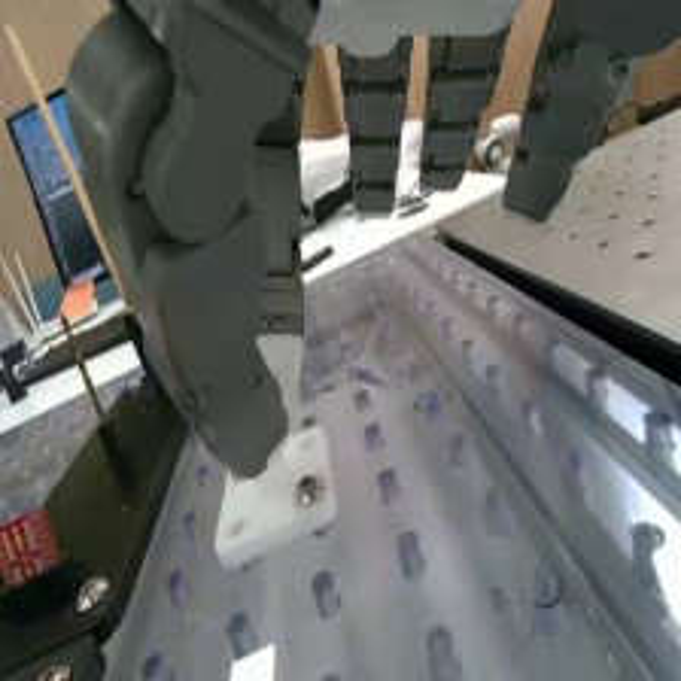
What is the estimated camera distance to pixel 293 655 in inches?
3.96

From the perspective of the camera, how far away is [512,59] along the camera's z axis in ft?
8.385

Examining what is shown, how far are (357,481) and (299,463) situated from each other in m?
0.022

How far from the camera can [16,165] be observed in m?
2.450

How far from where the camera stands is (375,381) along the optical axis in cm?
19.0

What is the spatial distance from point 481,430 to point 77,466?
20.4 centimetres

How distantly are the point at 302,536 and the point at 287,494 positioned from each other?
1.3 cm

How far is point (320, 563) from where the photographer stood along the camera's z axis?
0.119 metres

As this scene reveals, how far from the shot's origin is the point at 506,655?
84 millimetres

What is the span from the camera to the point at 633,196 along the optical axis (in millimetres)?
249

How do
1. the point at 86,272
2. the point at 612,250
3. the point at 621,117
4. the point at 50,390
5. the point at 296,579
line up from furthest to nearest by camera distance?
the point at 621,117 > the point at 86,272 > the point at 50,390 > the point at 612,250 > the point at 296,579

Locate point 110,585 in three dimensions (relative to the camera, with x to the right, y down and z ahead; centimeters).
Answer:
(-7.6, 6.0, 13.3)

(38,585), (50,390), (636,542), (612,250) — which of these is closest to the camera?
(636,542)

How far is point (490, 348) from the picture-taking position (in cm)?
17.5

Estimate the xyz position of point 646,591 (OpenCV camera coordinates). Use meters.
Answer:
(0.061, 0.039, 0.084)

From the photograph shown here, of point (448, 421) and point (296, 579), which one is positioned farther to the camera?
point (448, 421)

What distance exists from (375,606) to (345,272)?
0.264m

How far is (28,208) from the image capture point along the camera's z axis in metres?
2.505

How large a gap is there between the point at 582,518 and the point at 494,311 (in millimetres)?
107

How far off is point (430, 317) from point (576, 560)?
0.447 feet

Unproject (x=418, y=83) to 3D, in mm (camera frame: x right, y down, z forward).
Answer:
(417, -1101, 2371)

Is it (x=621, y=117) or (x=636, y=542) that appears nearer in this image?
(x=636, y=542)

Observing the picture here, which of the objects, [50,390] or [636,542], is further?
[50,390]
